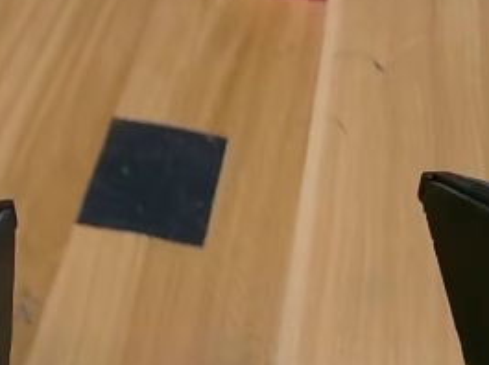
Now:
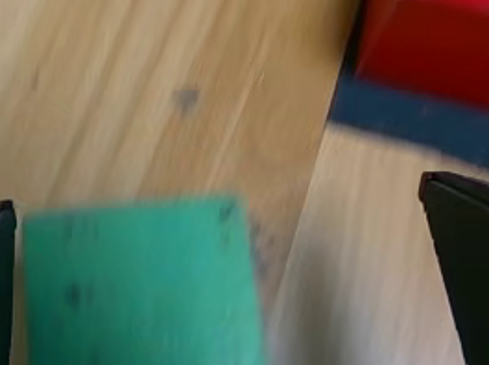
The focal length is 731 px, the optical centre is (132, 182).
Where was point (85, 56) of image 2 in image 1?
out of view
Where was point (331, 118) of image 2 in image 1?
[78, 222]
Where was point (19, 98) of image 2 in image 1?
out of view
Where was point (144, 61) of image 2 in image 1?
out of view
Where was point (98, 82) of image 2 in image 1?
out of view
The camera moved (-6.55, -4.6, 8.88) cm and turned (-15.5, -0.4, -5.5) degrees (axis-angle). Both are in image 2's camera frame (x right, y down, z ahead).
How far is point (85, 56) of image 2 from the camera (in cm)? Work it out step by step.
Match in image 1: out of view, so can't triangulate
Estimated depth ≈ 18.8 cm
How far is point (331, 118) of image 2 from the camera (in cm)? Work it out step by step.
Match in image 1: (78, 222)
Lens distortion: small
With the camera's turn undone = (78, 222) rotated by (15.5, 0.4, 5.5) degrees = (88, 17)
Disparity in x = 88 - 331 = -243 px
Pixels from centre = 88 - 132 = -44 px
Depth = (focal length * move right - pixels from centre * move ahead) / disparity = (731 * (-6.55) - (-44) * 8.88) / (-243) = (-4788.05 - (-390.72)) / (-243) = -4397.33 / (-243) = 18.1 cm
